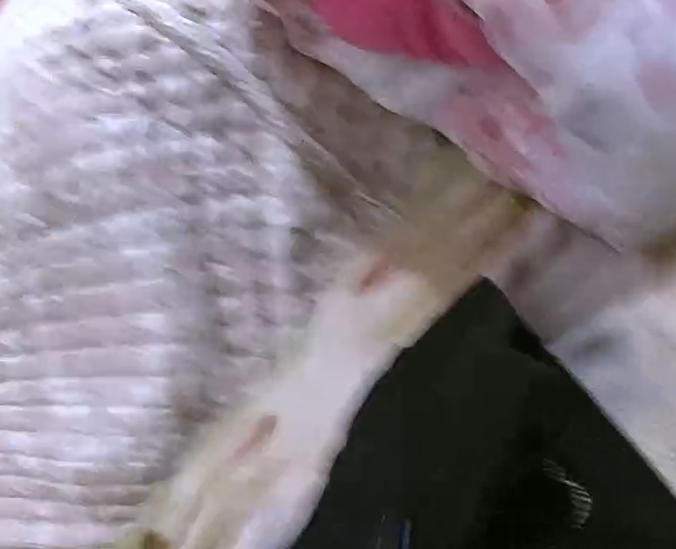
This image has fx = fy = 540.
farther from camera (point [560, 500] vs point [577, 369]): point [577, 369]
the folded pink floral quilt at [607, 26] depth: 14 cm
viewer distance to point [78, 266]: 56 cm
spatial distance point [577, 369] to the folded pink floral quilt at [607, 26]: 13 cm
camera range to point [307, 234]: 55 cm
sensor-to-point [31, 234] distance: 55 cm
